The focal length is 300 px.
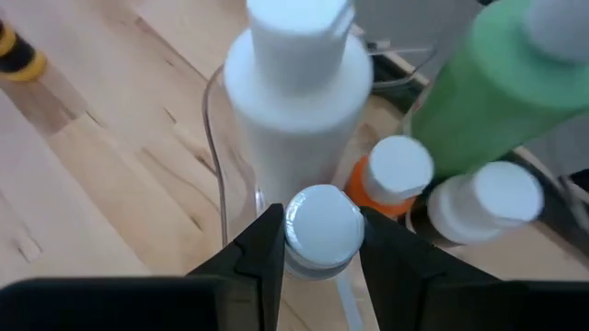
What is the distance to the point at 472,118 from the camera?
4.60 inches

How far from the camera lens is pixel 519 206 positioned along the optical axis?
4.71 inches

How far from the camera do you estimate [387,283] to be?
77mm

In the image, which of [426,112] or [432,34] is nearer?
[426,112]

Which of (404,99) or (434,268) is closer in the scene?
(434,268)

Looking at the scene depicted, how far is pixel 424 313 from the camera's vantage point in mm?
60

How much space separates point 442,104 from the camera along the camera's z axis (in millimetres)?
127

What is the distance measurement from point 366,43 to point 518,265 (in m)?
0.21

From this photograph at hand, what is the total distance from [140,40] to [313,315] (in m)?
0.28

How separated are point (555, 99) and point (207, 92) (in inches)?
9.02

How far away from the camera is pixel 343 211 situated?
0.318 feet

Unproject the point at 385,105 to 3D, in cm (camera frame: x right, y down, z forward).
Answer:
(7.7, -5.3, 25.4)

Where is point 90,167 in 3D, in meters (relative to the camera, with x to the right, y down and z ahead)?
(-0.160, 0.000, 0.232)

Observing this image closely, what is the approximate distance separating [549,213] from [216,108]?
0.882 feet

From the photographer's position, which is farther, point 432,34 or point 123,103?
point 432,34

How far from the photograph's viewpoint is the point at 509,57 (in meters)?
0.10

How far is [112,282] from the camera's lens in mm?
35

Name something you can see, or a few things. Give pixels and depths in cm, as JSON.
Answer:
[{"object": "tall green bottle", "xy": [498, 83], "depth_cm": 10.0}, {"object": "tall white bottle", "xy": [294, 101], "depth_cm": 9.0}, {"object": "tiny white-capped paint bottle", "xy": [321, 221], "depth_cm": 9.5}]
